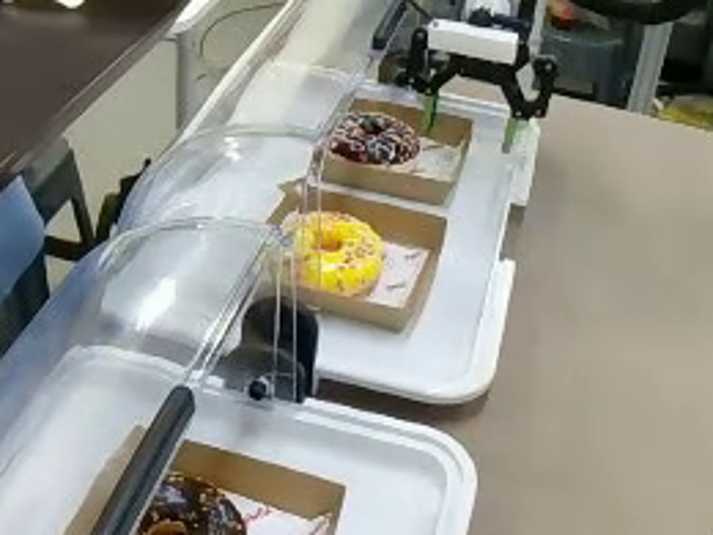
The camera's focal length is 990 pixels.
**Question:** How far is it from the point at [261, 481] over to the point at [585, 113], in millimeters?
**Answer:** Approximately 662 mm.

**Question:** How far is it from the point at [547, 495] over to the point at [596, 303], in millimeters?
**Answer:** Approximately 225 mm.

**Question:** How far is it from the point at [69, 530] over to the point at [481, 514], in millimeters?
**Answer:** Approximately 261 mm.

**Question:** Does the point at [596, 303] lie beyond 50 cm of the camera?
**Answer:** yes

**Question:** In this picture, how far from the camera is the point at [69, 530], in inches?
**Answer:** Around 21.9 in.

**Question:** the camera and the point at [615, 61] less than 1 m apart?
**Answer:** no

